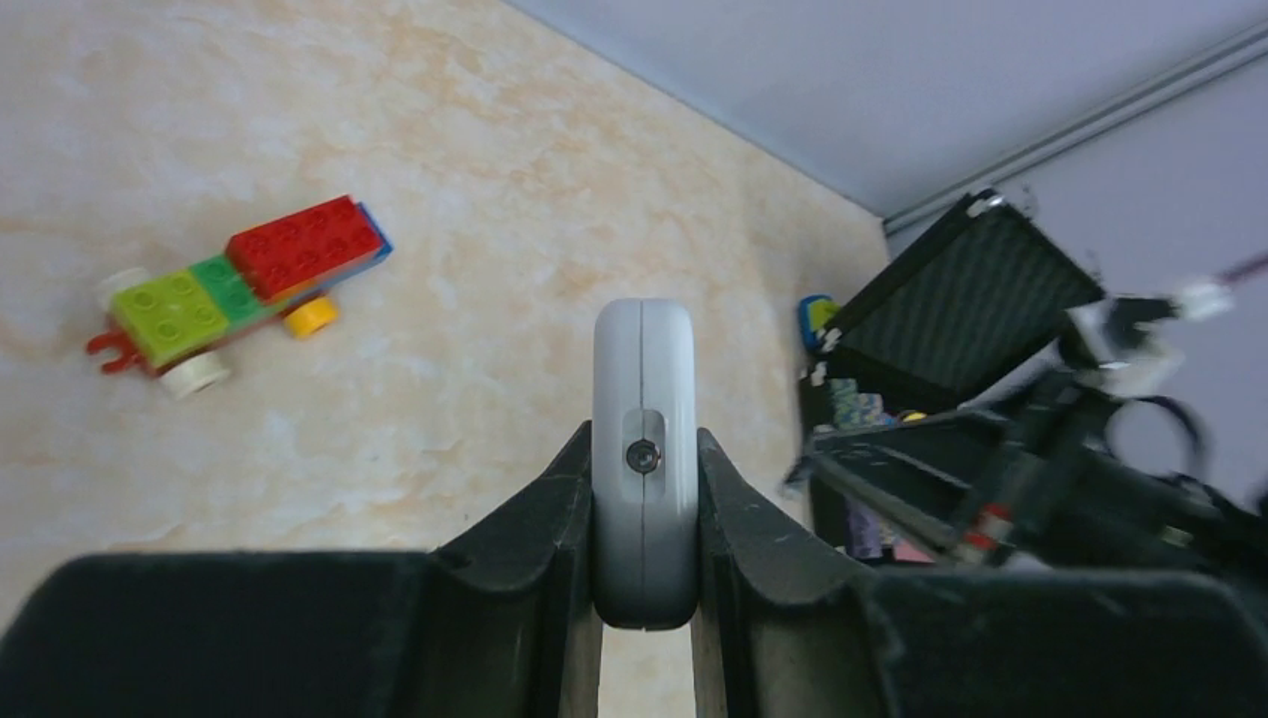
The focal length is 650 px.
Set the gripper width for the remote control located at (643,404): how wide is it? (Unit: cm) 1.7 cm
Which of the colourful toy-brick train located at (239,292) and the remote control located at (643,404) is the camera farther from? the colourful toy-brick train
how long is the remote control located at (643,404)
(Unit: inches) 2.1 in
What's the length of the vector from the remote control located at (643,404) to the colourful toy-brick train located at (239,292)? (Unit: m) 0.275 m
